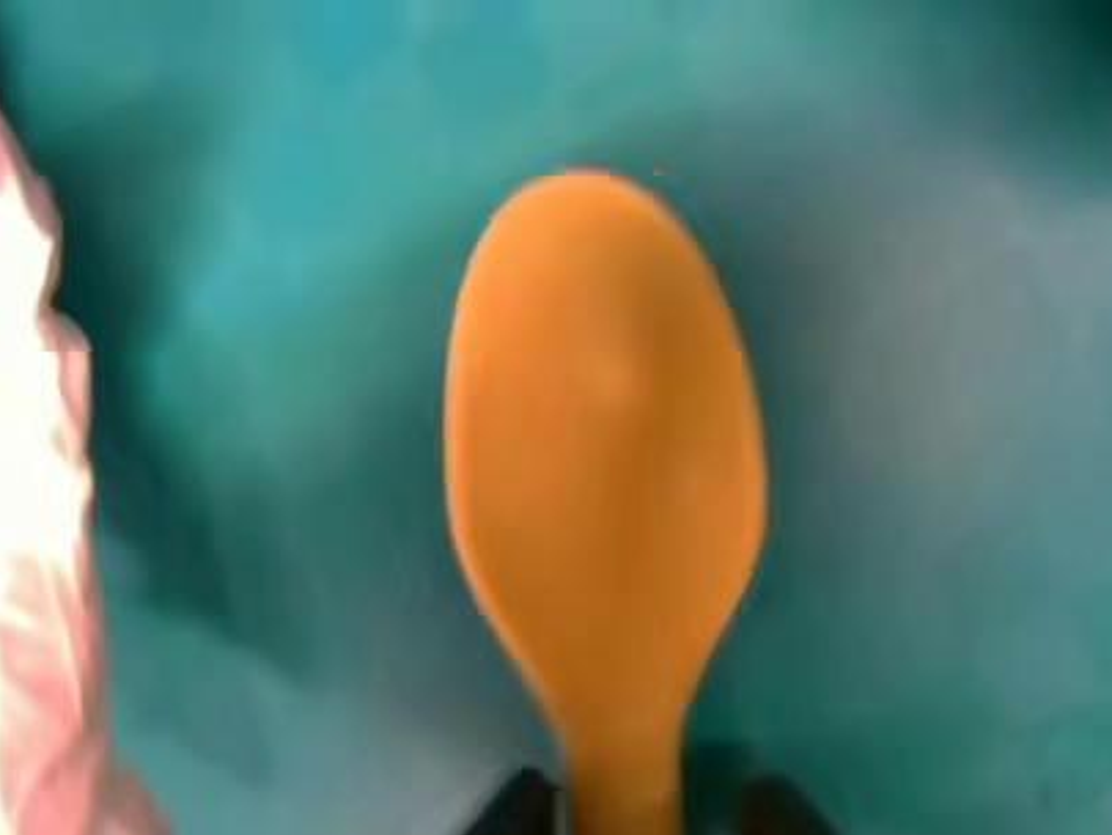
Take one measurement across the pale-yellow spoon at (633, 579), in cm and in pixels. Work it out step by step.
Physical size: about 3.0 cm
Endpoints: (468, 579), (750, 579)
Apparent size = 750 - 468 = 282 px
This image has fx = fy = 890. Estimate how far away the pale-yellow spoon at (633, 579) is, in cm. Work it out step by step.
Distance from the camera = focal length * physical size / apparent size = 890 * 3.0 / 282 = 9.5 cm
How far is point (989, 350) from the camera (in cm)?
9.8
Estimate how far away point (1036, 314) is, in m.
0.097
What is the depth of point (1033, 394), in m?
0.098
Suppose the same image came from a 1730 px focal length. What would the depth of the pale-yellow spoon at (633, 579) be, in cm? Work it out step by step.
Distance from the camera = focal length * physical size / apparent size = 1730 * 3.0 / 282 = 18.4 cm
